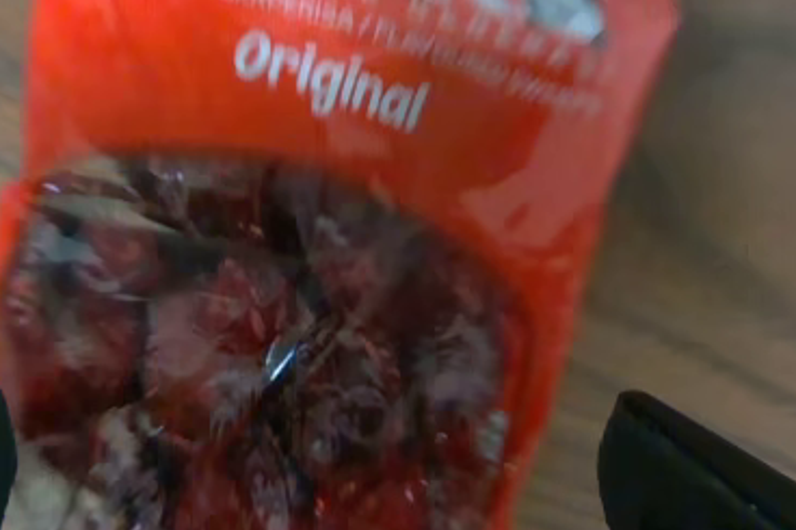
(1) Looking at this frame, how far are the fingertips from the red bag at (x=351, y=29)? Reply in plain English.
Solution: The straight-line distance between the gripper tips and the red bag at (x=351, y=29) is 6.0 centimetres.
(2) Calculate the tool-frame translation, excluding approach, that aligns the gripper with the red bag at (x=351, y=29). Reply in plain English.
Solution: To line the gripper up with the red bag at (x=351, y=29) in its own frame, it should move 0.9 centimetres to the right and 4.5 centimetres up.
